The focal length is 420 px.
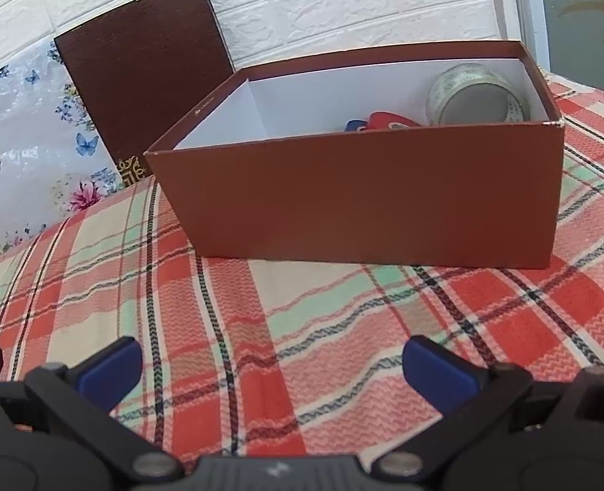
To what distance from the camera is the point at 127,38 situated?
44.5 centimetres

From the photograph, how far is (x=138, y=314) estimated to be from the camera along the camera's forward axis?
30.6 centimetres

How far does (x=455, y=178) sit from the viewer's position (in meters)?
0.21

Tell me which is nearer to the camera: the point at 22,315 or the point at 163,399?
the point at 163,399

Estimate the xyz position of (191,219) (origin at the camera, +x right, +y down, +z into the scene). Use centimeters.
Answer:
(-8.4, -2.0, 31.0)

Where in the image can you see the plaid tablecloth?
(323, 317)

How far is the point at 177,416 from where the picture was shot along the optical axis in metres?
0.22

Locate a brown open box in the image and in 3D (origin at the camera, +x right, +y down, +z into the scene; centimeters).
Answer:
(368, 194), at (3.9, -3.0, 23.9)

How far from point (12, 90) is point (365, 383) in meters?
0.54

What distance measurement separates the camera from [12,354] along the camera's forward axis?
30.4 centimetres

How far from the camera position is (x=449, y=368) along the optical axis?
100mm

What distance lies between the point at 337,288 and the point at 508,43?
0.25m

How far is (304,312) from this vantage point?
0.860ft

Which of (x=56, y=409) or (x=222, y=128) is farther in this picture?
(x=222, y=128)

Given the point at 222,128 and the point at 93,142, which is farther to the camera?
the point at 93,142

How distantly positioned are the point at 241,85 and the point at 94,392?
0.36m

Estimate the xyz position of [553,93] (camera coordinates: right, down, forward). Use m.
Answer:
(0.301, -0.178, 0.404)

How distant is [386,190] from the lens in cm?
23.2

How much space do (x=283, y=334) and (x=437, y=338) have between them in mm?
94
